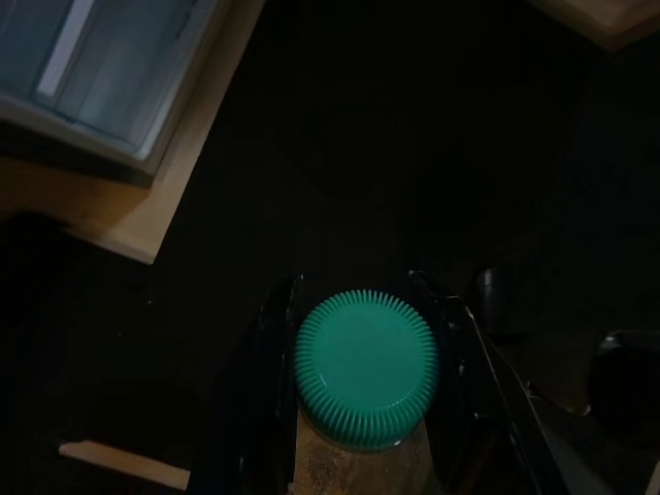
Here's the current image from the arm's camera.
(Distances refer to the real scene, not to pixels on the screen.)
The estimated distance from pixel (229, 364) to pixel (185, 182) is 67.6 cm.
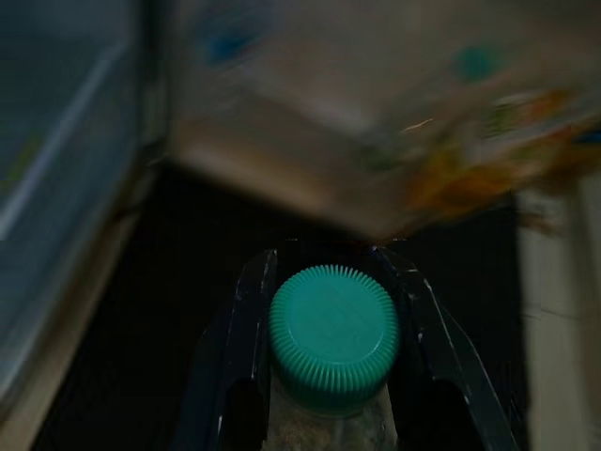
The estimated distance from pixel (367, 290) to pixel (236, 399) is 3.5 cm.
